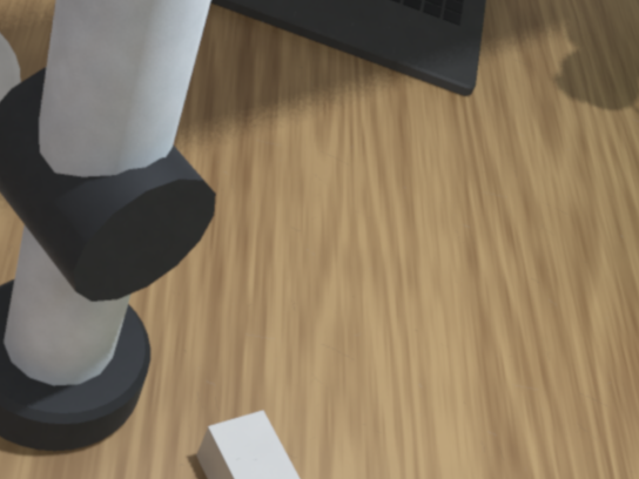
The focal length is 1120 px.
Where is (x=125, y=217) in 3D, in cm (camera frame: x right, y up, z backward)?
(-8.4, 0.9, -48.1)

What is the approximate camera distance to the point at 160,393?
65.2 centimetres

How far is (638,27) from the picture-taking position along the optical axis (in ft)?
3.636

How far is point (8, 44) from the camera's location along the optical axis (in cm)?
78.4

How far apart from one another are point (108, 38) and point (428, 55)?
55.0cm

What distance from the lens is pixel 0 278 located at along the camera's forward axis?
2.204 ft

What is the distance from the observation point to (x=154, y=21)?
42.3cm

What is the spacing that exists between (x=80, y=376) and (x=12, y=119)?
0.512 feet

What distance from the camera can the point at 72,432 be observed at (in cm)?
59.3

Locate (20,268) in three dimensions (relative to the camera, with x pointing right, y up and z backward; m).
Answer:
(-0.147, -0.014, -0.552)

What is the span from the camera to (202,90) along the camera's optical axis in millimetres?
843

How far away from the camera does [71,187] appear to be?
48.4 centimetres

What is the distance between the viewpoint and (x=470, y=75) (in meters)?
0.942

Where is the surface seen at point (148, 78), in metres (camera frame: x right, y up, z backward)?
(-0.068, 0.064, -0.445)
